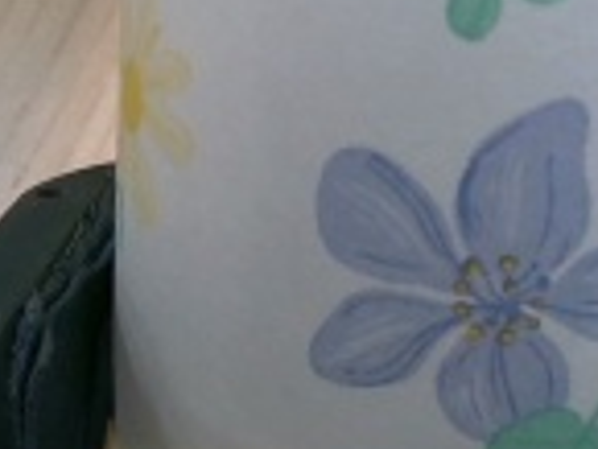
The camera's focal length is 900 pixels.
Input: Depth of the point at (142, 129) from the viewer (millimeters)? No need to be exact.
Output: around 73mm
Input: Please tell me the depth of the point at (96, 418) as seen from the camera. Give it in millimeters. No need to be exact.
Output: around 88mm
Input: Compare the point at (10, 360) with the point at (96, 92): which one is closer to the camera?
Output: the point at (10, 360)
Input: Give me the range from the camera to the point at (294, 438). Give it in millimeters. No need to be exact.
Output: around 70mm
